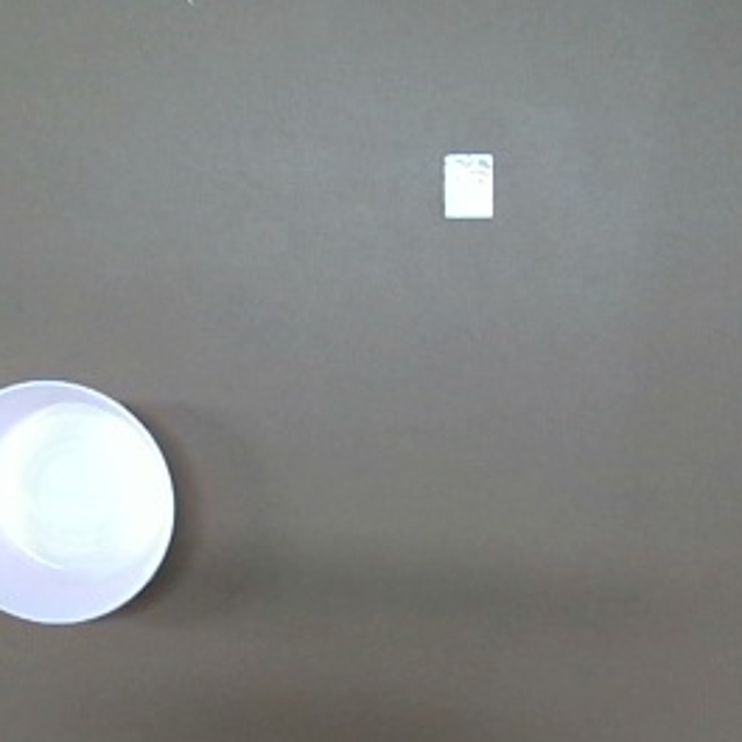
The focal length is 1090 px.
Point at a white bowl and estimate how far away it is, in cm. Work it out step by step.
Position in the image: (54, 494)
Edge pixels: (51, 382), (51, 623)
Apparent size = 623 - 382 = 241 px
Real size ≈ 12.1 cm
Distance = focal length · real size / apparent size = 1090 · 12.1 / 241 = 54.7 cm
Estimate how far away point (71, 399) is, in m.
0.547
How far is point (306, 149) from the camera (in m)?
0.538
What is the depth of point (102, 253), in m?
0.549
